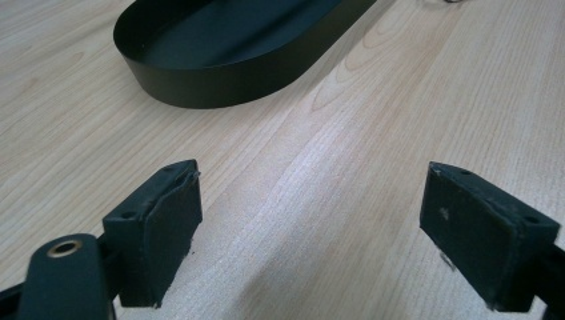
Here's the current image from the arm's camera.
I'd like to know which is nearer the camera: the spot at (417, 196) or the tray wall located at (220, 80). the spot at (417, 196)
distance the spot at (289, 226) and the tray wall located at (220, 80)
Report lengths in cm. around 9.7 cm
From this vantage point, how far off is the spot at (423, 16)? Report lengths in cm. around 23.0 cm
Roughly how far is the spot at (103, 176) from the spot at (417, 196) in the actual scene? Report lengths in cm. around 16.9 cm
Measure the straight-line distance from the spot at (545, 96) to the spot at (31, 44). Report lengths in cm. around 41.4 cm
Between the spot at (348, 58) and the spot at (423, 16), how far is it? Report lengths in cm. around 8.0 cm
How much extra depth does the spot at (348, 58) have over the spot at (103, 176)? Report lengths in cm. around 4.3 cm
